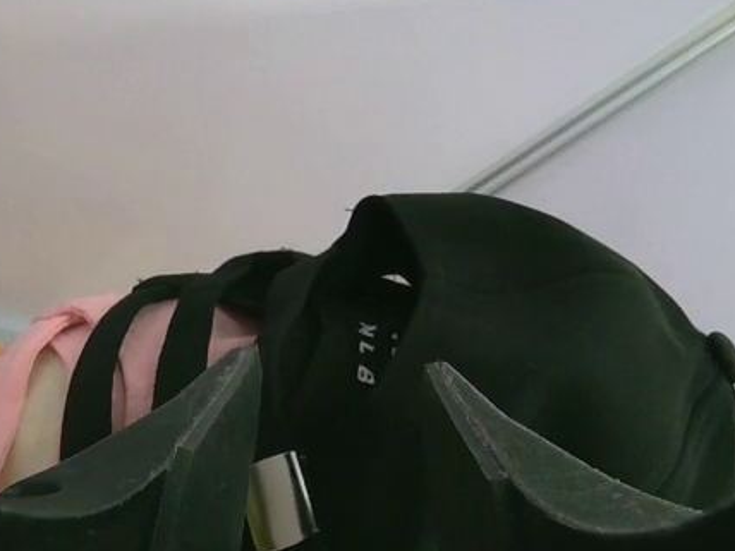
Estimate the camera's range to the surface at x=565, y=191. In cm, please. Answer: Roughly 87.1 cm from the viewpoint.
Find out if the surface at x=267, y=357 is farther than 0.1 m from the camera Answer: yes
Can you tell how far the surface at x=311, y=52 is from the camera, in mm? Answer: 590 mm, roughly.
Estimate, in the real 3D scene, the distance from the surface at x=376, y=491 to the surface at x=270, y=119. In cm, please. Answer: approx 53.2 cm
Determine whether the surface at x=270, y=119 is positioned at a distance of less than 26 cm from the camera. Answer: no
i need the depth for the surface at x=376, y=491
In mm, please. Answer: The depth is 156 mm.
